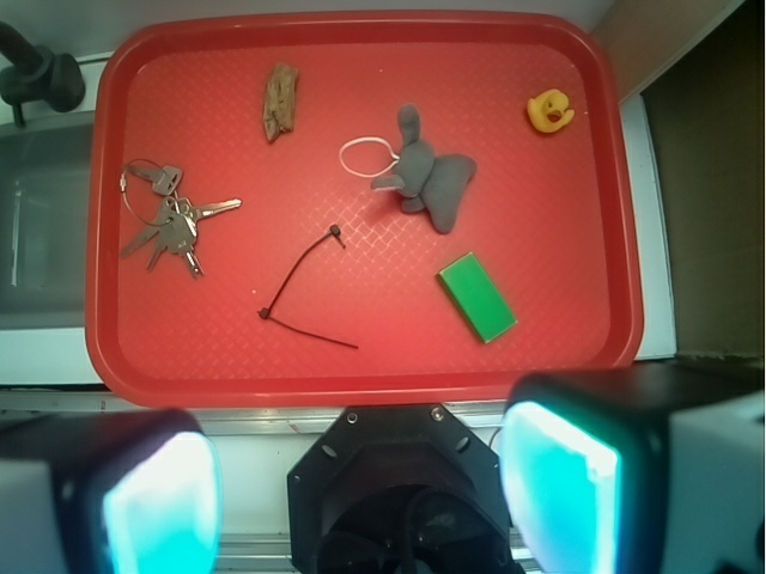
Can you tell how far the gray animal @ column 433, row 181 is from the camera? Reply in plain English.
Around 27.3cm.
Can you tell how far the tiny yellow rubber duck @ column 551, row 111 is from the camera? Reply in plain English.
Around 30.0cm.
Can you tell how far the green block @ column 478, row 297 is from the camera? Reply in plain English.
Around 28.7cm.
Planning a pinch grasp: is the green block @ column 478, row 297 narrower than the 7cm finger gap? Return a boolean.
True
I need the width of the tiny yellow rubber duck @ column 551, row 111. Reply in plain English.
Around 3.3cm across.
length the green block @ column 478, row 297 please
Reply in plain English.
About 6.3cm.
